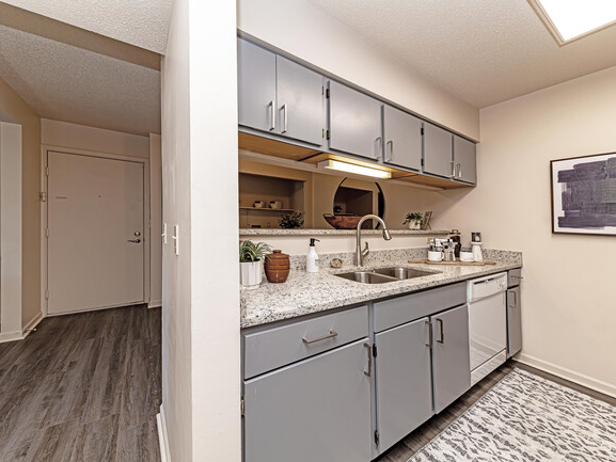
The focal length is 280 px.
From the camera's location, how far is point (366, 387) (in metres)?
1.22

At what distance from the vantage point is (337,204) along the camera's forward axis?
2.59 meters

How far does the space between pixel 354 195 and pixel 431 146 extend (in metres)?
0.81

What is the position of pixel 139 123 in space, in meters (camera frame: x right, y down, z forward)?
(-2.02, -1.30, 3.43)

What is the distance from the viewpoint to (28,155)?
2988mm

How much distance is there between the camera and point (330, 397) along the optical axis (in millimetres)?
1110

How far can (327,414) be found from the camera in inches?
43.4

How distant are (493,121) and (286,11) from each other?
7.06ft

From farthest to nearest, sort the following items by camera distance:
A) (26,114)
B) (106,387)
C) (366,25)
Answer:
1. (26,114)
2. (106,387)
3. (366,25)

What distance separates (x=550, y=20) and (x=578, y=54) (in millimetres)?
831

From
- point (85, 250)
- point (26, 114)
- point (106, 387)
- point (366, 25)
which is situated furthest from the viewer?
point (85, 250)

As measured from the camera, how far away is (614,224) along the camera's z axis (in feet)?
6.10

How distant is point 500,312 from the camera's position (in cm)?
206

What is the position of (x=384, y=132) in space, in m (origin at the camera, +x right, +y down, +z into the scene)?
(0.52, -0.66, 1.85)

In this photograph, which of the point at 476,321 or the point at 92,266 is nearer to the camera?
the point at 476,321

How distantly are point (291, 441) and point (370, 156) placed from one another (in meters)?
1.53

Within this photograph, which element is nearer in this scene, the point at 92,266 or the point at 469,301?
the point at 469,301

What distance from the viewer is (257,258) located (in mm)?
1353

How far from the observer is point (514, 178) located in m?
2.37

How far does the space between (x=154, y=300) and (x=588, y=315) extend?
182 inches

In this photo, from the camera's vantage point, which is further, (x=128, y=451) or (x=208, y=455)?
(x=128, y=451)

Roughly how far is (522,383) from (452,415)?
0.80 m

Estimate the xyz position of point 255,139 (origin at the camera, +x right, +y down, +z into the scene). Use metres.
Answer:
(-0.26, -0.47, 1.42)
